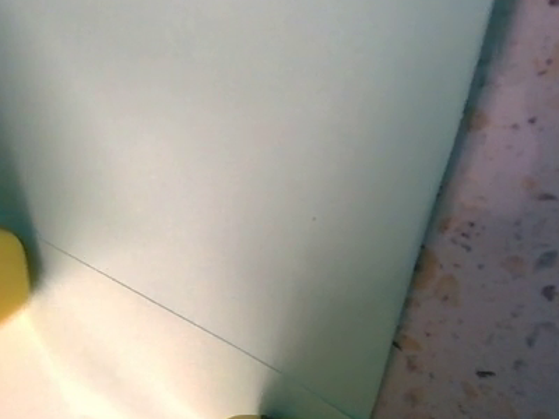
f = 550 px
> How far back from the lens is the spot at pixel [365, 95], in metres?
0.070 m
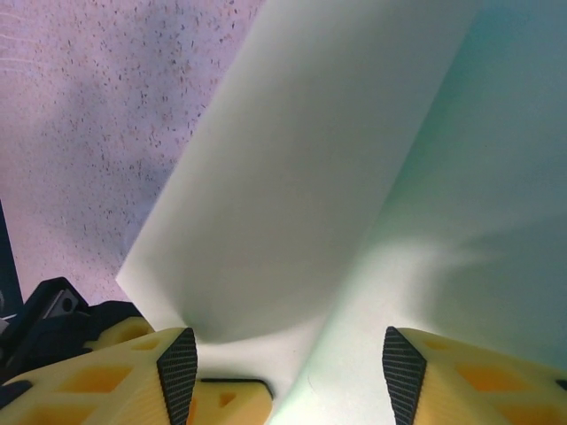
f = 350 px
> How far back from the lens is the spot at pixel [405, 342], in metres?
0.079 m
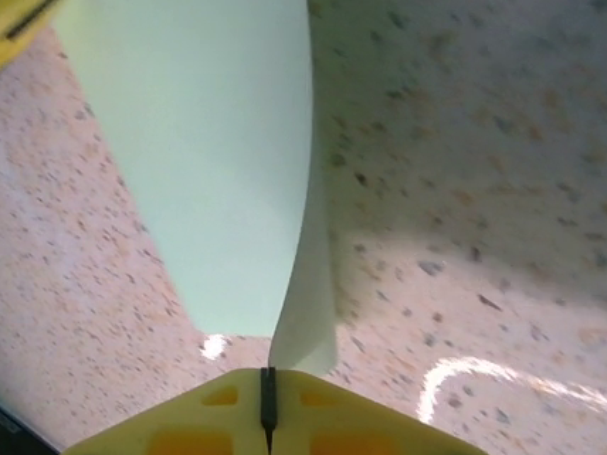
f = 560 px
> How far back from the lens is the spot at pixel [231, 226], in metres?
0.133 m
